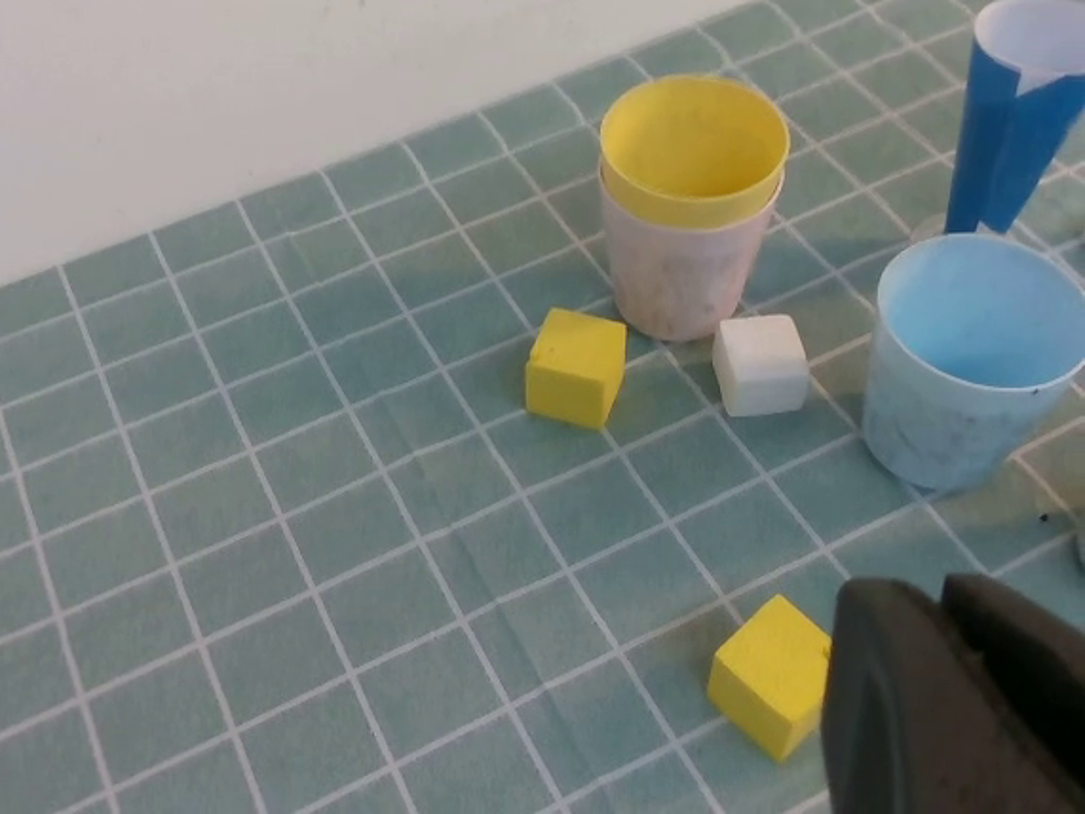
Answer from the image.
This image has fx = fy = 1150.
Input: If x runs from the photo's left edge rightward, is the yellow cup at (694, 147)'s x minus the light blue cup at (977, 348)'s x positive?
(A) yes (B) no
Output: (B)
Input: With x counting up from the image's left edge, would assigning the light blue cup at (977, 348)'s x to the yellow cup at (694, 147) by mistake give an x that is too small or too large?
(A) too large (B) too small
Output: (A)
